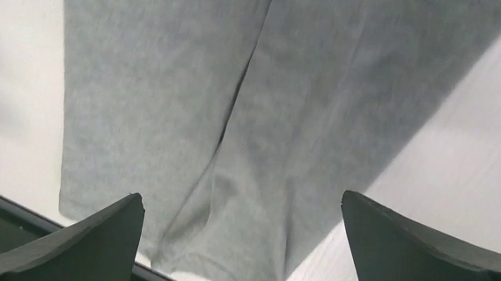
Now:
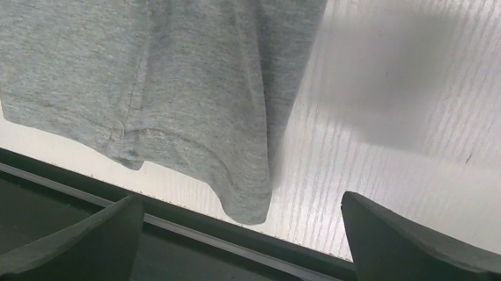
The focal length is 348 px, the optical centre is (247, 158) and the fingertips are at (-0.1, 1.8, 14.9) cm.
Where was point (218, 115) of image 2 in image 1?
[244, 258]
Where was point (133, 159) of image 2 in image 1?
[172, 272]
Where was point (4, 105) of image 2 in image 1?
[63, 206]
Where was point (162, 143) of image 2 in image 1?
[195, 262]
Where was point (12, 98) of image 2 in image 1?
[71, 203]
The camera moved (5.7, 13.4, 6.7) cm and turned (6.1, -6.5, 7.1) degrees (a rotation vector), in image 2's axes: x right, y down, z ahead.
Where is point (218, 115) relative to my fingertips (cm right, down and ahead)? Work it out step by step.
Same point in image 1: (244, 258)
Lens distortion: small
Without the rotation = (244, 258) rotated by (-6.1, 6.5, -7.1) degrees = (300, 298)
Disparity in y = 298 - 115 = 183 px
Pixels from centre = 298 - 158 = 140 px
Depth = (focal length × move down - pixels from centre × move ahead) / disparity = (348 × 13.4 - 140 × 6.7) / 183 = (4663.2 - 938) / 183 = 3725.2 / 183 = 20.4 cm
Right of the camera = (x - centre x) × depth / focal length = (218 - 247) × 20.4 / 348 = -1.7 cm
Down from the camera = (y - centre y) × depth / focal length = (115 - 158) × 20.4 / 348 = -2.5 cm
Offset = (right, down, depth) - fingertips = (-1.7, -2.5, 20.4) - (-0.1, 1.8, 14.9) = (-1.6, -4.3, 5.5) cm
Between the fingers? no
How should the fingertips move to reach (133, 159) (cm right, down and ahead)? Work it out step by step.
Same point in image 1: (172, 272)
Lens distortion: small
Without the rotation = (172, 272) rotated by (-6.1, 6.5, -7.1) degrees = (227, 319)
Disparity in y = 319 - 159 = 160 px
Pixels from centre = 319 - 158 = 161 px
Depth = (focal length × move down - pixels from centre × move ahead) / disparity = (348 × 13.4 - 161 × 6.7) / 160 = (4663.2 - 1078.7) / 160 = 3584.5 / 160 = 22.4 cm
Right of the camera = (x - centre x) × depth / focal length = (133 - 247) × 22.4 / 348 = -7.3 cm
Down from the camera = (y - centre y) × depth / focal length = (159 - 158) × 22.4 / 348 = 0.1 cm
Offset = (right, down, depth) - fingertips = (-7.3, 0.1, 22.4) - (-0.1, 1.8, 14.9) = (-7.2, -1.7, 7.5) cm
Between the fingers? no
